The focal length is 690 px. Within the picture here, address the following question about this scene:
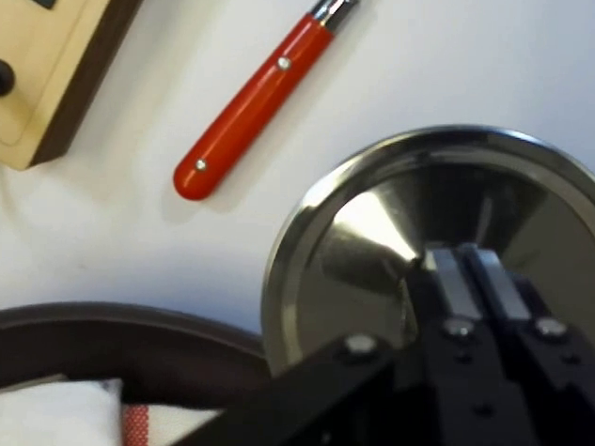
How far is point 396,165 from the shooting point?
177mm

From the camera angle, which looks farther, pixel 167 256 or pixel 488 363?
pixel 167 256

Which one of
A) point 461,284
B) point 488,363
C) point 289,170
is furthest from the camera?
point 289,170

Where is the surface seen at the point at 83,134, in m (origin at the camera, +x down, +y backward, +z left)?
(-0.037, -0.293, 0.089)

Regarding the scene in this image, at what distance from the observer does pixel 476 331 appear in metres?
0.126

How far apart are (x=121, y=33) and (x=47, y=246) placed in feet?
0.325

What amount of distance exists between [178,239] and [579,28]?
0.178 metres

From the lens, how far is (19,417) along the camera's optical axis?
11.36 inches

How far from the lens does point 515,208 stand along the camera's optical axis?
175mm

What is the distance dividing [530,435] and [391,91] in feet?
0.622

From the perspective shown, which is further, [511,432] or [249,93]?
[249,93]

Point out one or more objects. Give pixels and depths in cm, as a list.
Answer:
- silver lid (461, 207): 17.7 cm

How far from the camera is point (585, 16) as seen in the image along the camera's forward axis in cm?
24.4

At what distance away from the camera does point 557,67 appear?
0.819ft

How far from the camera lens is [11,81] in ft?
0.857

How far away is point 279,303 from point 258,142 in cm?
10.6

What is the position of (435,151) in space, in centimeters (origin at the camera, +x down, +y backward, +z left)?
(-1.8, -17.5, -3.5)

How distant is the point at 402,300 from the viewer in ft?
0.548
